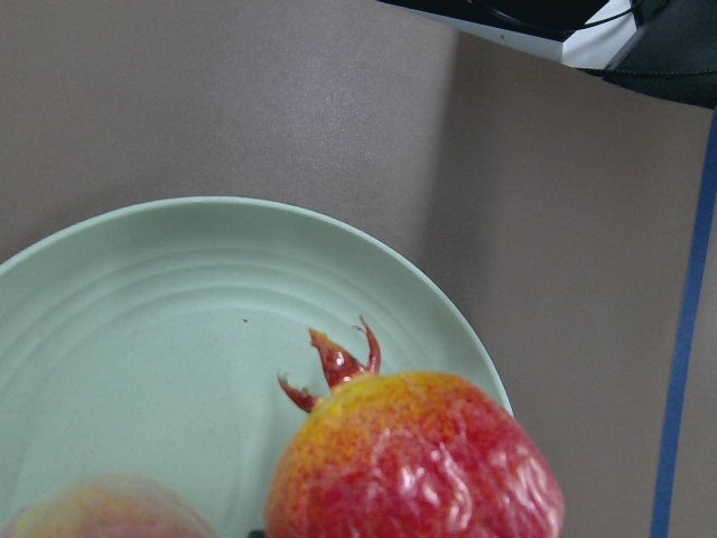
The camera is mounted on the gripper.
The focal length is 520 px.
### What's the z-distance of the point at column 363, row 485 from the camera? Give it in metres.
0.143 m

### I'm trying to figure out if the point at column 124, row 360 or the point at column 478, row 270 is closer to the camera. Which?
the point at column 124, row 360

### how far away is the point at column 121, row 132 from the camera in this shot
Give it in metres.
0.215 m

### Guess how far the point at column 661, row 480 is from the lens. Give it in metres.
0.251 m

